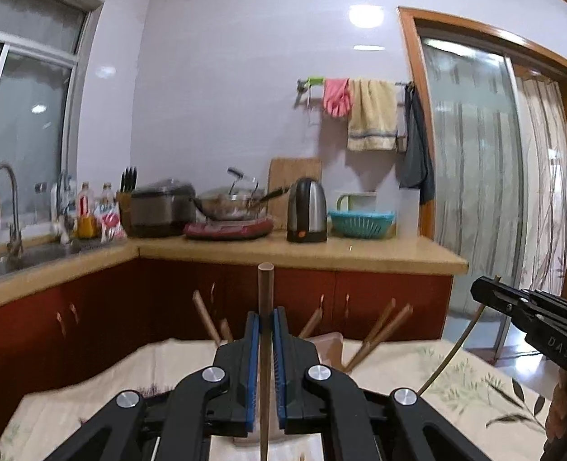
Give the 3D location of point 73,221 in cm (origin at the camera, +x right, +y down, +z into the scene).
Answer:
(-97.1, -5.8, 102.0)

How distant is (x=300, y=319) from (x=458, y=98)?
5.288ft

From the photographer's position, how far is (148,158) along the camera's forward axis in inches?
60.47

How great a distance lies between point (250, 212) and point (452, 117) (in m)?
1.363

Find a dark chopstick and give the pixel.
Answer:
(264, 353)

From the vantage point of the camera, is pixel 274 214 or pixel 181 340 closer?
pixel 181 340

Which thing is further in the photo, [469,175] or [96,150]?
[469,175]

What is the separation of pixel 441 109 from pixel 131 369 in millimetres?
1911

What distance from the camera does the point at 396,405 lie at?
0.060 metres

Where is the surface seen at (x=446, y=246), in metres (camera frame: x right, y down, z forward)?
(0.994, 0.082, 1.472)

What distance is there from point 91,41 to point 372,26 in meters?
1.626

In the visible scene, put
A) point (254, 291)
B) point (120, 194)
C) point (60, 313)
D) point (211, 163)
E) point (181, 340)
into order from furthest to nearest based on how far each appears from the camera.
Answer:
point (211, 163) → point (120, 194) → point (181, 340) → point (254, 291) → point (60, 313)

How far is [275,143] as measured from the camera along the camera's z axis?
136.8 cm

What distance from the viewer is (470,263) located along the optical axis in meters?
1.452

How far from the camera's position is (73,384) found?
1.827ft

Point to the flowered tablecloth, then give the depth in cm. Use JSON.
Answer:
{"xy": [467, 402], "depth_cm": 36.8}

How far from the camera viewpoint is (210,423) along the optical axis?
0.060m

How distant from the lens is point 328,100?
1.153 m

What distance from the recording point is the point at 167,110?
147.7cm
